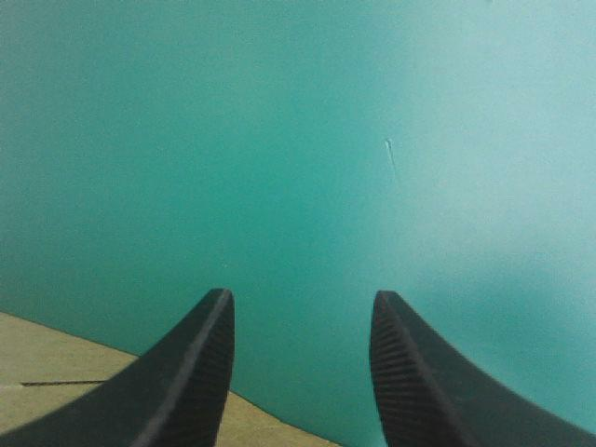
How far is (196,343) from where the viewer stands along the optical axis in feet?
0.294

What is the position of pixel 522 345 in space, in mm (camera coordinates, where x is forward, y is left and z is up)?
(207, -101, -64)

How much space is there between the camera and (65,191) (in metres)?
0.367

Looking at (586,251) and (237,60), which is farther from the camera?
(237,60)

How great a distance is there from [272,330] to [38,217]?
23.3 cm

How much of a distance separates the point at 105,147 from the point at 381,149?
0.711 ft

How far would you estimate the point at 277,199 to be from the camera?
27.6 centimetres

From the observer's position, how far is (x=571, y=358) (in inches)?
7.80

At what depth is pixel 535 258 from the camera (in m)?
0.209

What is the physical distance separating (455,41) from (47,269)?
33.2 centimetres

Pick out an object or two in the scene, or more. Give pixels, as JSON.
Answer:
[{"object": "box", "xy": [56, 382]}]

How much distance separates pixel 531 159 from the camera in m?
0.216

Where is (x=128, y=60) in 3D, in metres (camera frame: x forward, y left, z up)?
(0.352, 0.127, 0.108)

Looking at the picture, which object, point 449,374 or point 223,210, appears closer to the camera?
point 449,374

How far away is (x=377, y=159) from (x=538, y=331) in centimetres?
11.1

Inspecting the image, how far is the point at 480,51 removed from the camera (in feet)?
0.764

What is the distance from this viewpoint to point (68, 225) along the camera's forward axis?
1.178 ft

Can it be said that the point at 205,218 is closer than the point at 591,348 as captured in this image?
No
